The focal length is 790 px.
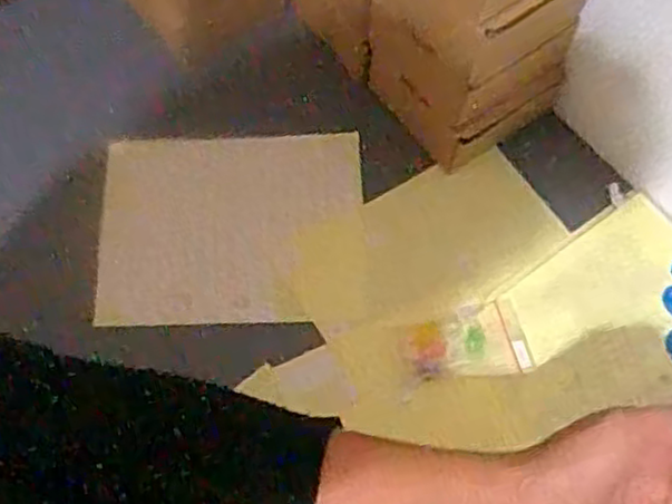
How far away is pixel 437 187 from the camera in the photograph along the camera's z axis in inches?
24.57

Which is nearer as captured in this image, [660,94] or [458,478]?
[458,478]

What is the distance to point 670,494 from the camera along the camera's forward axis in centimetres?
42.8

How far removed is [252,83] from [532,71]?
232 millimetres

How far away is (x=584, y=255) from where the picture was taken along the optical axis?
60.0 cm

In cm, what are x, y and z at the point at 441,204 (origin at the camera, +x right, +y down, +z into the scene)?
(8.1, -3.7, 61.9)

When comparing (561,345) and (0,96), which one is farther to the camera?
(0,96)

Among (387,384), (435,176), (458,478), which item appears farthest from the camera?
(435,176)

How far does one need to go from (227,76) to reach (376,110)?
131 millimetres

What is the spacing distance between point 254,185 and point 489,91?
0.188m

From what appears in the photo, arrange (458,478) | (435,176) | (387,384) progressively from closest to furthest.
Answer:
(458,478) → (387,384) → (435,176)

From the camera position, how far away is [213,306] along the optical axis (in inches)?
22.95

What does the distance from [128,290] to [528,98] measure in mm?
331

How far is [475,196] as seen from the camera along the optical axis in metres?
0.620

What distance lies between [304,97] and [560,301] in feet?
0.867

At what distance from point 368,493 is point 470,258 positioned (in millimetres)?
249

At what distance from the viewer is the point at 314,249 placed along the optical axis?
0.600 m

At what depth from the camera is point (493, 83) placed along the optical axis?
0.559 meters

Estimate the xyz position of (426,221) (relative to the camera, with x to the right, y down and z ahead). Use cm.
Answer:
(6.9, -2.4, 61.4)

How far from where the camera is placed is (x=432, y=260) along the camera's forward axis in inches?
23.61

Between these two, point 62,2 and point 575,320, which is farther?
point 62,2

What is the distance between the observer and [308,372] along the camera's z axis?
1.856ft

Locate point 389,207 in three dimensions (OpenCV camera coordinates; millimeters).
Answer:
(41, -34, 616)
